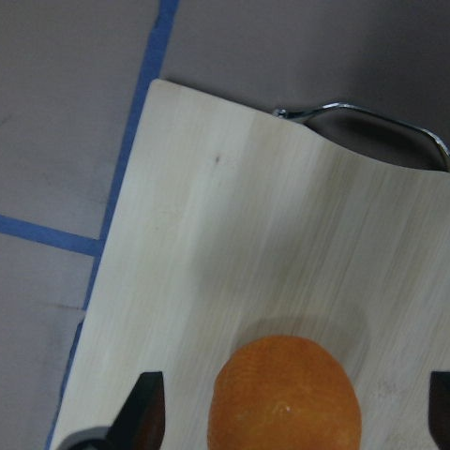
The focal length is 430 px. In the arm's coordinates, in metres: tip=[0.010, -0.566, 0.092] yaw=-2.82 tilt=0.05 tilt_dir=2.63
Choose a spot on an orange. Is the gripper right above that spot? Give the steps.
Orange: at (285, 395)
Going straight down, the gripper lands at: (277, 309)
Error right in the image ≈ -0.001 m
Error up in the image ≈ -0.018 m
Image right, in the arm's axes = (cos(yaw), sin(yaw)) = (cos(-2.82), sin(-2.82)) = (-0.949, -0.316)
Image up, in the arm's axes = (-sin(yaw), cos(yaw)) = (0.316, -0.949)
Move = error right × image right + error up × image up = -0.001 × (-0.949, -0.316) + (-0.018) × (0.316, -0.949) = (-0.005, 0.017) m
New position = tip + move = (0.010, -0.566) + (-0.005, 0.017) = (0.005, -0.549) m
Distance to move = √((-0.005)² + 0.017²) = 0.018 m
Lined up (within 0.02 m)? 0.018 < 0.02, so yes
